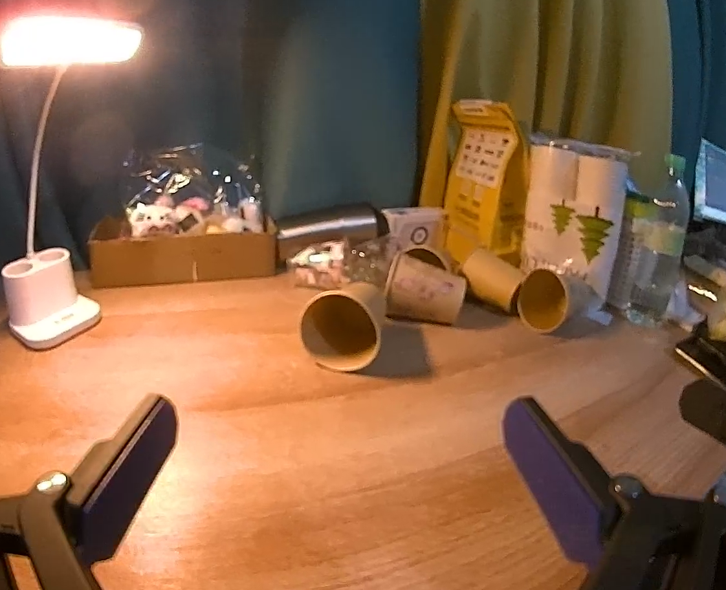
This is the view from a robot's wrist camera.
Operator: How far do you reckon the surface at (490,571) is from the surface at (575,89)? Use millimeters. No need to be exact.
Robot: 839 millimeters
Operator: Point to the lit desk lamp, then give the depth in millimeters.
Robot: (43,295), 319 millimeters
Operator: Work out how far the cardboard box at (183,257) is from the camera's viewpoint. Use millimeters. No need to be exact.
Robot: 475 millimeters
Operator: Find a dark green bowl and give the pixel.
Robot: There isn't a dark green bowl in this view.
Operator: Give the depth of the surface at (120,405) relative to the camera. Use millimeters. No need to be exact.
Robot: 263 millimeters
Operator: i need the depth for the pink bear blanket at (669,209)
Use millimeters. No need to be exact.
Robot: This image doesn't seem to have a pink bear blanket in it.
